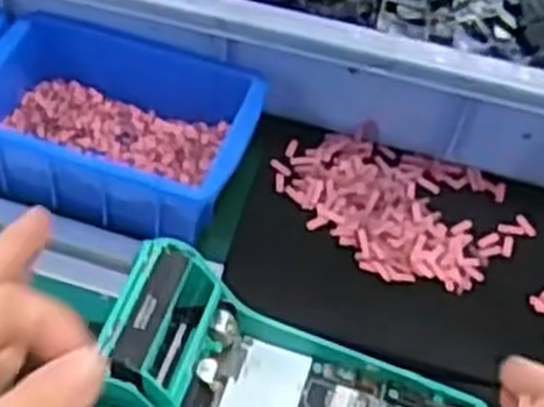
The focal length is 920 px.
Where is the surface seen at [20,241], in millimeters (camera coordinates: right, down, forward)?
(-98, 14, 349)

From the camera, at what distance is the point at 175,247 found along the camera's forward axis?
39.8 cm

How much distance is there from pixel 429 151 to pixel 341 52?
7.9 centimetres

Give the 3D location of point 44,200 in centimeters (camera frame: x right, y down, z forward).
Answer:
(-12.1, -0.2, 48.3)

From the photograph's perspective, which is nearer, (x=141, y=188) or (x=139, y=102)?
(x=141, y=188)

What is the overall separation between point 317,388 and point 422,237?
110mm

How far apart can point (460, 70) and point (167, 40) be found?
0.505 feet

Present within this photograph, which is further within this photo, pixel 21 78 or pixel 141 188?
pixel 21 78

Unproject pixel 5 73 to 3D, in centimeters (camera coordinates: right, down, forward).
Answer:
(-14.6, -7.1, 49.8)

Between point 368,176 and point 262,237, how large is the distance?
69mm

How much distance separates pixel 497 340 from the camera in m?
0.462

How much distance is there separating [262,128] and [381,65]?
0.084 m

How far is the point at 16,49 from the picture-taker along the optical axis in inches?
19.55

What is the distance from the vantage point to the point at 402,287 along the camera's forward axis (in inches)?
18.81

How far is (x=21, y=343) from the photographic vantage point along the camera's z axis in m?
0.298

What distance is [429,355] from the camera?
1.472ft

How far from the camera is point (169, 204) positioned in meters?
0.462

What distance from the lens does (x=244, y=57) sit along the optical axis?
507 mm

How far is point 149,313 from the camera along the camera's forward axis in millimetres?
368

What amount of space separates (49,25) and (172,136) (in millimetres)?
93
